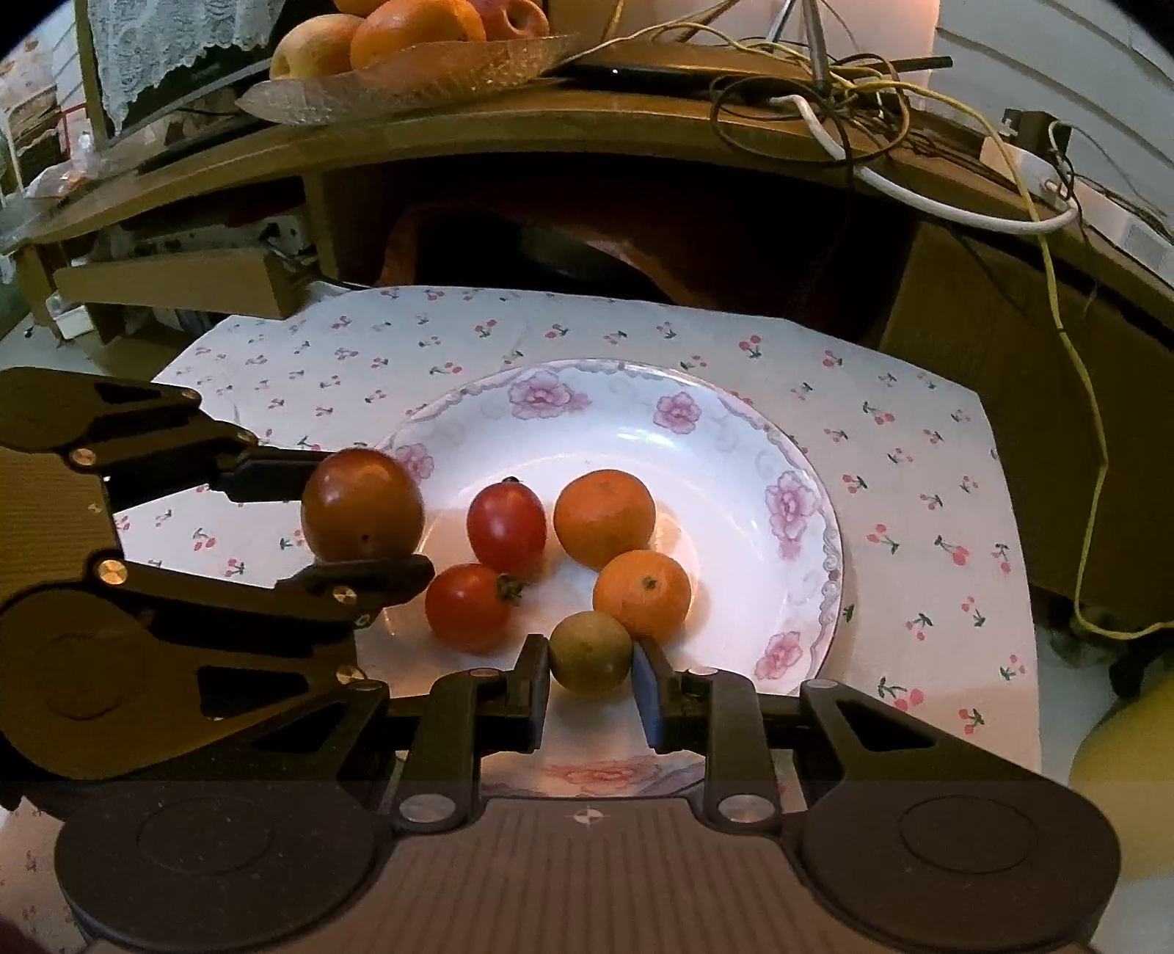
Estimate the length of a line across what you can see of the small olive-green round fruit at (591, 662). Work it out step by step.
Actual size ≈ 2.3 cm
Edge pixels: (591, 611), (591, 696)
Apparent size = 696 − 611 = 85 px
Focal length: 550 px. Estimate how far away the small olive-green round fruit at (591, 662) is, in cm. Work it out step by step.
Depth = focal length × actual size ÷ apparent size = 550 × 2.3 ÷ 85 = 14.9 cm
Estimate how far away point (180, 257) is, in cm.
35.0
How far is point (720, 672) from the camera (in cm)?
9.9
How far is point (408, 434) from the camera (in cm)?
21.3
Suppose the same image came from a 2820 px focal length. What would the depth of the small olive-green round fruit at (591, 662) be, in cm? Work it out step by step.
Depth = focal length × actual size ÷ apparent size = 2820 × 2.3 ÷ 85 = 76.3 cm
